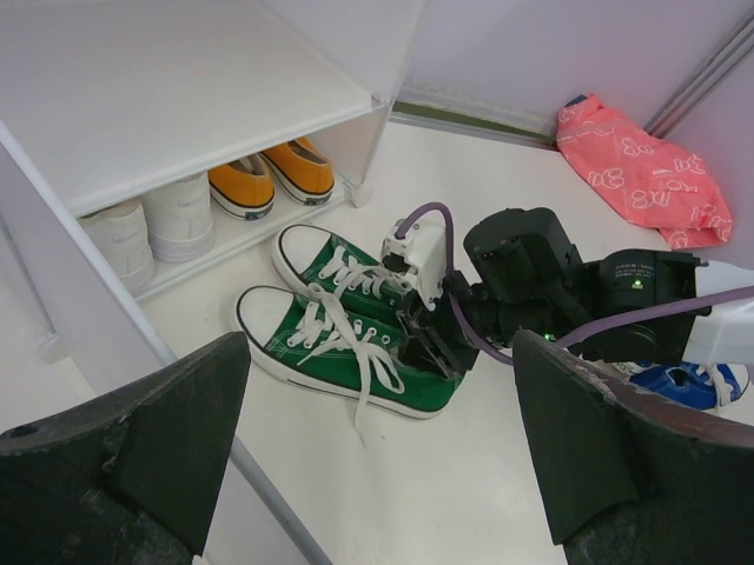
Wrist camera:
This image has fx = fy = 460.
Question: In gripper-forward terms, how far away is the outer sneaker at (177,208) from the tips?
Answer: about 10.4 in

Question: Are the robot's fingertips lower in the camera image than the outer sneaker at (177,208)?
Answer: yes

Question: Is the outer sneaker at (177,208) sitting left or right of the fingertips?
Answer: left

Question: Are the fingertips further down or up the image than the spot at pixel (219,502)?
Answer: up

